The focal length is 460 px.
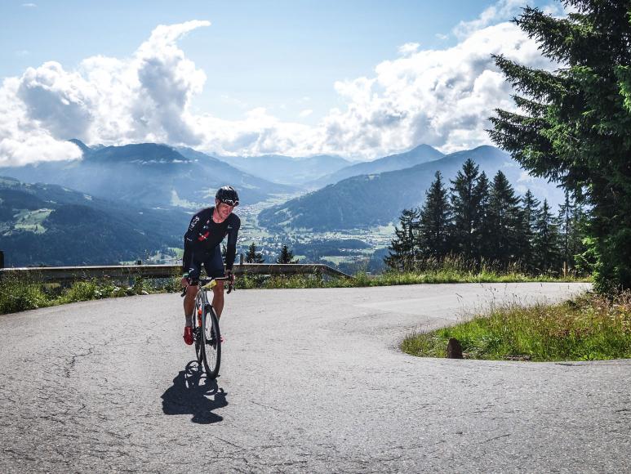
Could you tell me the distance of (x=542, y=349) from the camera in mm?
6909

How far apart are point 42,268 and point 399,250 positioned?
1706 inches

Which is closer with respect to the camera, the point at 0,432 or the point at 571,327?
the point at 0,432

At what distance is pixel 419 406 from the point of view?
4466mm

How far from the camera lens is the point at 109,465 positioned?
3256 millimetres

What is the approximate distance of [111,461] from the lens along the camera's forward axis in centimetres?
332

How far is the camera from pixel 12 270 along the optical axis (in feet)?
38.6

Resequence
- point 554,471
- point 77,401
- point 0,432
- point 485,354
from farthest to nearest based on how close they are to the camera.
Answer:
1. point 485,354
2. point 77,401
3. point 0,432
4. point 554,471

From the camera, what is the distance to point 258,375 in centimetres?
567

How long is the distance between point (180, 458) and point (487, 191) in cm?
5076

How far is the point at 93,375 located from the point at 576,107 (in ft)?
41.2

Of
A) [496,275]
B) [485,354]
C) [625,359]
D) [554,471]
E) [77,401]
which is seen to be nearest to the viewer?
[554,471]

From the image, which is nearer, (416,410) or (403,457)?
(403,457)

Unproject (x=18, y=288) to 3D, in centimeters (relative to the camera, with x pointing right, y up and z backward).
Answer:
(-706, -121, -1046)

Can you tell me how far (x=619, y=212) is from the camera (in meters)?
10.5

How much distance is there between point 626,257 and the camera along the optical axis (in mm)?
10391

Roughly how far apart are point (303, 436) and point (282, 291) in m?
11.1

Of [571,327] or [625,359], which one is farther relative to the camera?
[571,327]

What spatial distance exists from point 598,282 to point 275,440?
10402 millimetres

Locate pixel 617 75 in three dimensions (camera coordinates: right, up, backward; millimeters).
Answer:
(6108, 3270, -9650)

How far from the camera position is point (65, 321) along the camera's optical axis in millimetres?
8670

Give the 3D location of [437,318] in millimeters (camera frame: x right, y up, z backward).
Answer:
(2722, -1833, -10478)

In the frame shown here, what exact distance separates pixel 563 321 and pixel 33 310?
35.0ft
